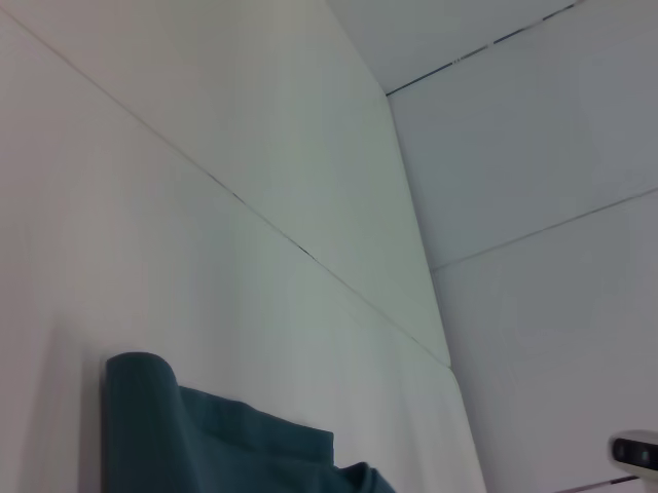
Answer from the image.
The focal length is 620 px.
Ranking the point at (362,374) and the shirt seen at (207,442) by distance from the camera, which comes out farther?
the point at (362,374)

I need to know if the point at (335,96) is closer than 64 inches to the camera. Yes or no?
yes

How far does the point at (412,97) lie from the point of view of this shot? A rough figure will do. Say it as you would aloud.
forty-eight inches

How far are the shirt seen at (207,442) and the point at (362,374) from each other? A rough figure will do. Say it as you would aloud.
eleven inches

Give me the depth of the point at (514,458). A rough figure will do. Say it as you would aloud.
thirty-five inches

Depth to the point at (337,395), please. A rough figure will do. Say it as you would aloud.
twenty-one inches

